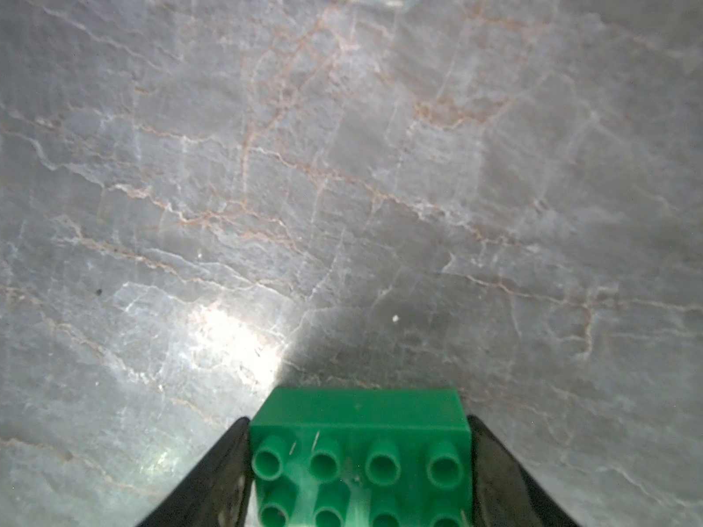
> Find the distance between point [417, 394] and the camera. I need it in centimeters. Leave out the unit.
9.5
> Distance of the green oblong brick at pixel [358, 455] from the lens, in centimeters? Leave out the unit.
8.1
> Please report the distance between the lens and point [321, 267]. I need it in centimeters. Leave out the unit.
9.8
